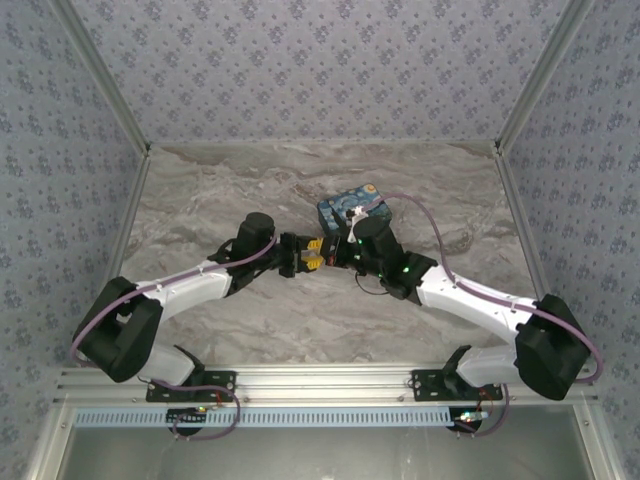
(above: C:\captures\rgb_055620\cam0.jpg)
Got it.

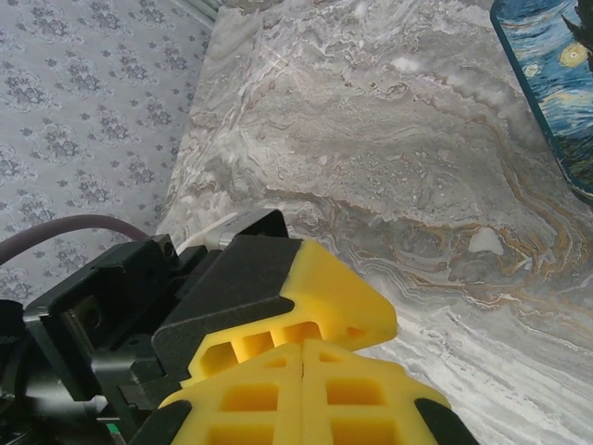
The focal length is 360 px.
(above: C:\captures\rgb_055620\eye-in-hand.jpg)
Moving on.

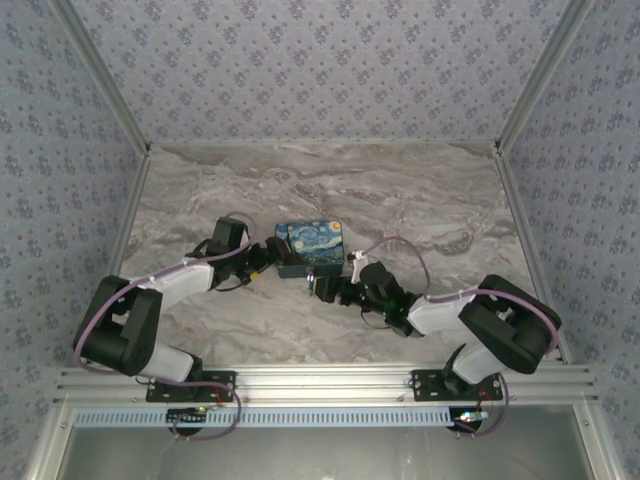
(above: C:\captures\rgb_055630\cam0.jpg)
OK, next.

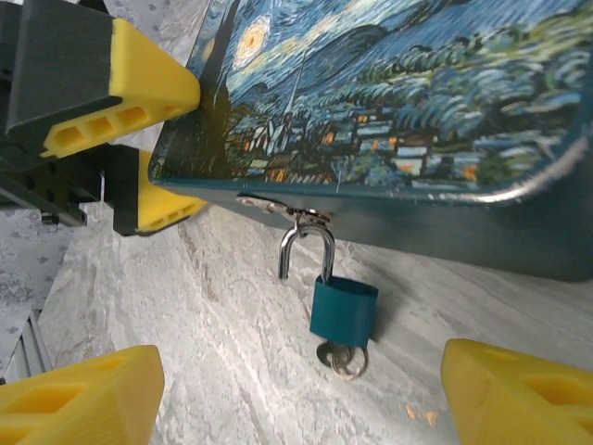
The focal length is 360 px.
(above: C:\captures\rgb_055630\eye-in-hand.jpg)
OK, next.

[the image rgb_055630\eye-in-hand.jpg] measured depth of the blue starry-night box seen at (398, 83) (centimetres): 8.0
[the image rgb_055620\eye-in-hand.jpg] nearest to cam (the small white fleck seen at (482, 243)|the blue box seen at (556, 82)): blue box
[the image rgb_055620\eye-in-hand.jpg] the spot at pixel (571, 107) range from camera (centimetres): 15.4
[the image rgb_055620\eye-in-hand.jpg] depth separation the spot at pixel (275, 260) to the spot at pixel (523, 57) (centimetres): 5.7
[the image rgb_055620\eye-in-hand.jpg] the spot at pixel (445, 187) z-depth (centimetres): 26.6
